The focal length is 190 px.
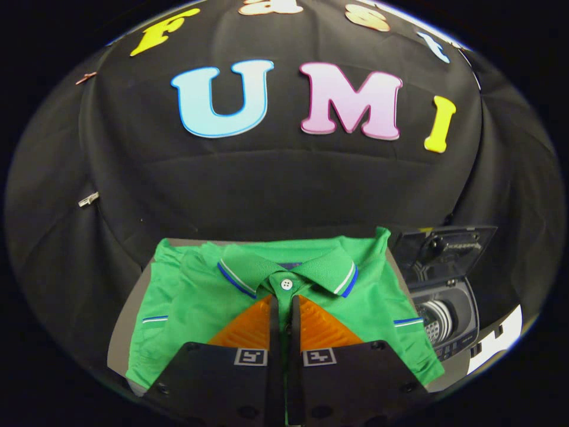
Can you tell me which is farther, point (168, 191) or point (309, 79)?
point (168, 191)

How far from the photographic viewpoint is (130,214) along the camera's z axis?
691mm

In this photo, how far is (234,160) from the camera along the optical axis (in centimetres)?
61.9

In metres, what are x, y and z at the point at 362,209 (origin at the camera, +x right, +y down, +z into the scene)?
(0.340, -0.022, 0.802)

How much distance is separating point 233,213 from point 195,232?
0.722 ft

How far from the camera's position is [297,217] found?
80.4cm

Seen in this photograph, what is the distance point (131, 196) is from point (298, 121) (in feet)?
2.449

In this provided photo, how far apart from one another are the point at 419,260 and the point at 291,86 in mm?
645

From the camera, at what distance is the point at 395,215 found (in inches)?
32.90

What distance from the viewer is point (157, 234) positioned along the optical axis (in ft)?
2.607

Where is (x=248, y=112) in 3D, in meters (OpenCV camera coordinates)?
(-0.111, -0.360, 0.518)

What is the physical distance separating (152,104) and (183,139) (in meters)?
0.210

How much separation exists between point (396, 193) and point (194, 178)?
823mm

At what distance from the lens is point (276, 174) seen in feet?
2.207

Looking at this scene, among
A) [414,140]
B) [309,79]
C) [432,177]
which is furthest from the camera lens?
[432,177]

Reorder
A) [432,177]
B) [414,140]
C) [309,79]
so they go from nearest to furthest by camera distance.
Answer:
[309,79], [414,140], [432,177]

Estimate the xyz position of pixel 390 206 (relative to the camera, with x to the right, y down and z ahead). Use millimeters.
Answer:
(486, -44, 795)

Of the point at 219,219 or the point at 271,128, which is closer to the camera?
the point at 271,128

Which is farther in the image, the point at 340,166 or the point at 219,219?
the point at 219,219

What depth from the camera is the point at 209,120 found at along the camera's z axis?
1.686 feet

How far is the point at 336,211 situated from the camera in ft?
2.626

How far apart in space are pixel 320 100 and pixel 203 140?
1.321 ft

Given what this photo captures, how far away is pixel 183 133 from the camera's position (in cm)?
52.6
